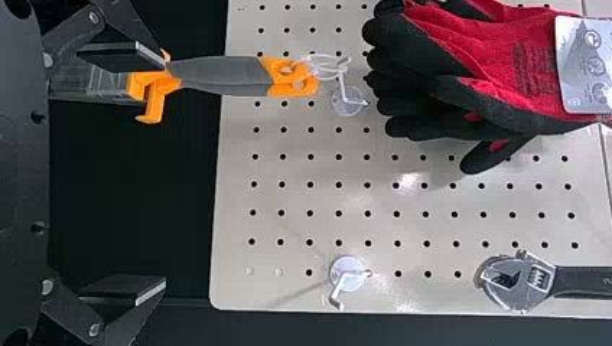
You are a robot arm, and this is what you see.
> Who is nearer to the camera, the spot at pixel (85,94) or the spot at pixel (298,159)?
the spot at pixel (85,94)
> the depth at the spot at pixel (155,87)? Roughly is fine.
approx. 10in
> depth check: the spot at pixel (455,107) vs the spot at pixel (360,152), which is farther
the spot at pixel (360,152)
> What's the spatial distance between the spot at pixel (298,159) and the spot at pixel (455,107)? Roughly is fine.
approx. 6in
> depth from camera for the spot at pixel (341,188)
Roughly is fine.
approx. 13in
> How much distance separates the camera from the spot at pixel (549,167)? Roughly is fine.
approx. 13in
